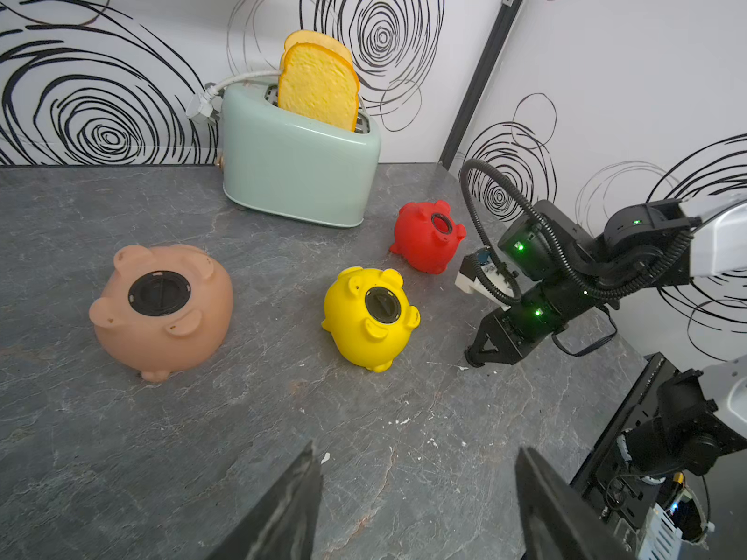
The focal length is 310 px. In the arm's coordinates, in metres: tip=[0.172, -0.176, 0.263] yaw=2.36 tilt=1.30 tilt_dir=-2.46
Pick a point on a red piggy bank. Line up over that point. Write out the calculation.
Red piggy bank: pixel (420, 243)
Spot straight below the gripper: below the image
Error right in the image ≈ 0.080 m
Error up in the image ≈ 0.381 m
Image right, in the arm's axes = (cos(yaw), sin(yaw)) = (cos(2.36), sin(2.36)) = (-0.710, 0.704)
Image up, in the arm's axes = (-sin(yaw), cos(yaw)) = (-0.704, -0.710)
Move = error right · image right + error up · image up = 0.080 · (-0.710, 0.704) + 0.381 · (-0.704, -0.710) = (-0.325, -0.214) m
Goal = tip + move = (0.172, -0.176) + (-0.325, -0.214) = (-0.153, -0.390) m
Distance to move = √((-0.325)² + (-0.214)²) = 0.389 m
Lined up before moving (within 0.02 m)? 0.389 ≥ 0.02, so no
